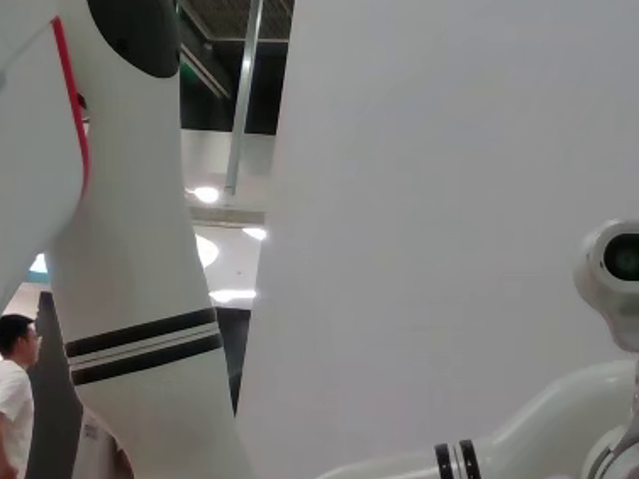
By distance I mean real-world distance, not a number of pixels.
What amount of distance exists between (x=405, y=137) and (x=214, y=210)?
12.042ft

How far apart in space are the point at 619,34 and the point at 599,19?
21 millimetres

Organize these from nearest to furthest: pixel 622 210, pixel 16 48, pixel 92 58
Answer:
pixel 16 48 → pixel 92 58 → pixel 622 210

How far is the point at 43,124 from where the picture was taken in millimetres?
370

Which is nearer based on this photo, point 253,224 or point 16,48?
point 16,48

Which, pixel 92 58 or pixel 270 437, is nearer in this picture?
pixel 92 58

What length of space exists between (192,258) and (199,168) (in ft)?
13.99

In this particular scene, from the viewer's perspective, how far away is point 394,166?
2.731 feet

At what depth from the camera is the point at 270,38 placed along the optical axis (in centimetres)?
445.3

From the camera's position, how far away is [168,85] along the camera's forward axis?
1.527ft

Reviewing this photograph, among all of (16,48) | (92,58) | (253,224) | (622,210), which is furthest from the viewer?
(253,224)

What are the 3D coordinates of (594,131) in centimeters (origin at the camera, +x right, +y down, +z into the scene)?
(21.8, -8.7, 80.5)

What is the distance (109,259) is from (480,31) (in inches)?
18.96

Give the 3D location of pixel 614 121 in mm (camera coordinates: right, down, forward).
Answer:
(234, -95, 803)

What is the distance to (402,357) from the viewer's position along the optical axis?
31.35 inches

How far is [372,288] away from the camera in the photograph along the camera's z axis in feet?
2.67

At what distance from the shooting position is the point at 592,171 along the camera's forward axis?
0.80 metres

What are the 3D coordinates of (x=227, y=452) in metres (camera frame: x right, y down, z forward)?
(-0.042, 0.099, 0.478)

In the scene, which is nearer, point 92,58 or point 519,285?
point 92,58

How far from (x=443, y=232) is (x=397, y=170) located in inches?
2.56

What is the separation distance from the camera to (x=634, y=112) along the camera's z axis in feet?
2.63

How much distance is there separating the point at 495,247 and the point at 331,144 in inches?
6.36

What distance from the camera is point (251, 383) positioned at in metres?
0.81
